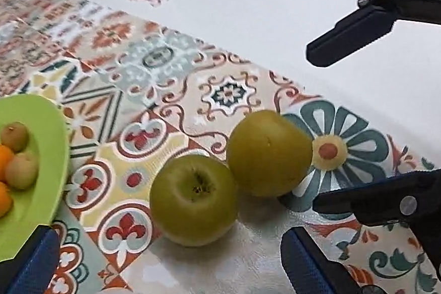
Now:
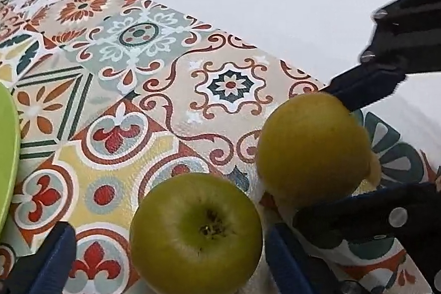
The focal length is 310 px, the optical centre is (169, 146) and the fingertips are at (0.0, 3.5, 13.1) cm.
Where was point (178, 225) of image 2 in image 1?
[178, 186]
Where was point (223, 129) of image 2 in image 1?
[222, 128]
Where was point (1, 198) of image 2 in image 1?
[55, 187]
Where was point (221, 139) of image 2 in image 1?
[220, 135]
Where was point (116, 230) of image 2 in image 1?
[143, 203]
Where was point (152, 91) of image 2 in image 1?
[169, 102]
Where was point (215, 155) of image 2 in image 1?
[215, 147]
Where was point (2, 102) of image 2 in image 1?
[52, 116]
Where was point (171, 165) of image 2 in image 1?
[182, 156]
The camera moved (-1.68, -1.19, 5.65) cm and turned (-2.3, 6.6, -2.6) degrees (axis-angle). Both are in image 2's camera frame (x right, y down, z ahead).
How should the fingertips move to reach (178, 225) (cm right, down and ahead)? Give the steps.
Same point in image 1: (178, 186)
Lens distortion: small
With the camera's turn undone = (178, 186) rotated by (2.3, -6.6, 2.6) degrees = (141, 173)
Shift in y = 173 − 225 = -52 px
Pixels from centre = 173 − 146 = 27 px
Depth = (focal length × move down − pixels from centre × move ahead) / shift = (310 × (-1.19) − 27 × 5.65) / (-52) = (-368.9 − 152.55) / (-52) = -521.45 / (-52) = 10.0 cm
Right of the camera = (x − centre x) × depth / focal length = (178 − 169) × 10.0 / 310 = 0.3 cm
Down from the camera = (y − centre y) × depth / focal length = (225 − 146) × 10.0 / 310 = 2.5 cm
From the fingertips = (right, down, depth) − fingertips = (0.3, 2.5, 10.0) − (0.0, 3.5, 13.1) = (0.3, -1.0, -3.1) cm
Between the fingers? maybe
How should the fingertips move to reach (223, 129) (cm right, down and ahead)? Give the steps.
Same point in image 1: (222, 128)
Lens distortion: small
With the camera's turn undone = (222, 128) rotated by (2.3, -6.6, 2.6) degrees = (187, 117)
Shift in x = 187 − 223 = -36 px
Pixels from centre = 187 − 169 = 18 px
Depth = (focal length × move right − pixels from centre × move ahead) / shift = (310 × (-1.68) − 18 × 5.65) / (-36) = (-520.8 − 101.7) / (-36) = -622.5 / (-36) = 17.3 cm
Right of the camera = (x − centre x) × depth / focal length = (223 − 169) × 17.3 / 310 = 3.0 cm
Down from the camera = (y − centre y) × depth / focal length = (129 − 146) × 17.3 / 310 = -0.9 cm
From the fingertips = (right, down, depth) − fingertips = (3.0, -0.9, 17.3) − (0.0, 3.5, 13.1) = (3.0, -4.4, 4.2) cm
Between the fingers? no
